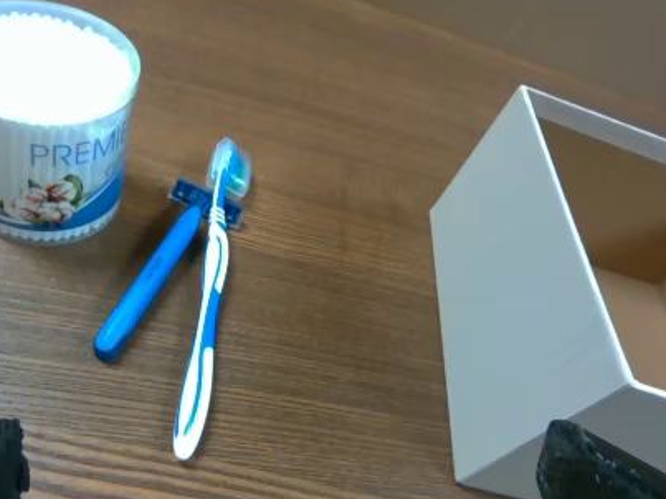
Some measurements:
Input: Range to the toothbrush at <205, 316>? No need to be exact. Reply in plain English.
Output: About 24 centimeters.
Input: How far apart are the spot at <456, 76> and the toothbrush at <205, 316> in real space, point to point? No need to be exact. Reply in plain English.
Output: It comes to 39 centimeters.
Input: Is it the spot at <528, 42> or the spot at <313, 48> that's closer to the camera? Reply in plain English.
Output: The spot at <313, 48> is closest.
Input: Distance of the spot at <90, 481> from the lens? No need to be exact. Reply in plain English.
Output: It's about 19 centimeters away.
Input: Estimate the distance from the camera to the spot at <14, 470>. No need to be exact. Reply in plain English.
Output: Close to 9 centimeters.
